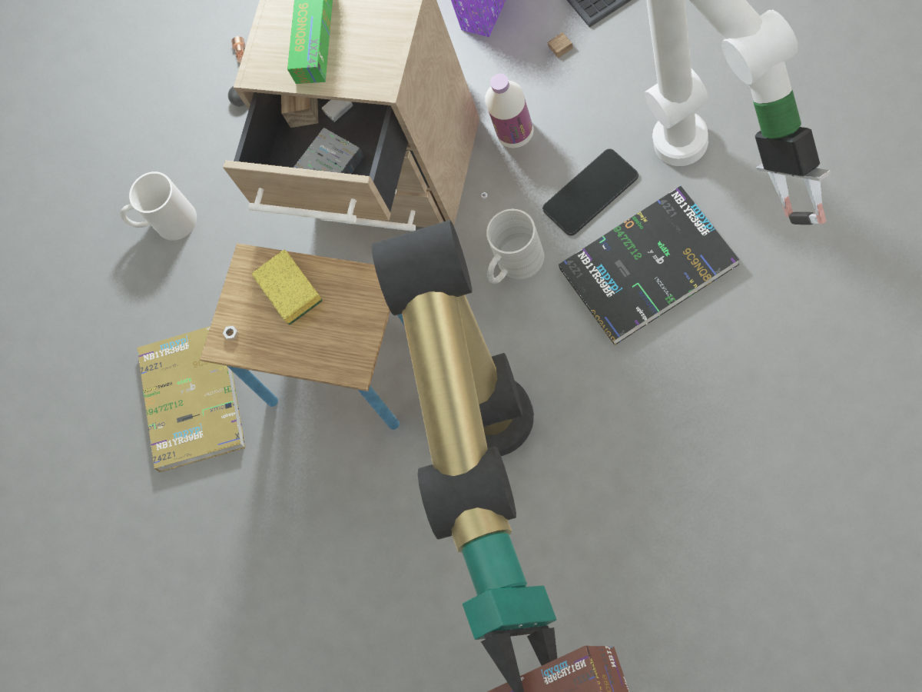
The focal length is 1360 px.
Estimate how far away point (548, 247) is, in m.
2.287
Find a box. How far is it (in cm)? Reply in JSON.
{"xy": [330, 154], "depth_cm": 206.3}
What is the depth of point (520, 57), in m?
2.427
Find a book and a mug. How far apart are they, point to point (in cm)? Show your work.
Book: at (648, 264), depth ~ 221.8 cm
Mug: at (514, 237), depth ~ 230.0 cm
Gap in the image plane ~ 22.2 cm
Depth gap = 230.0 - 221.8 = 8.2 cm
Distance = sqrt(gap in the image plane**2 + depth gap**2) = sqrt(22.2**2 + 8.2**2) = 23.7 cm
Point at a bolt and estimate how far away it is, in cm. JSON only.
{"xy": [238, 47], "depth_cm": 253.0}
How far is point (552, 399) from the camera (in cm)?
219.3
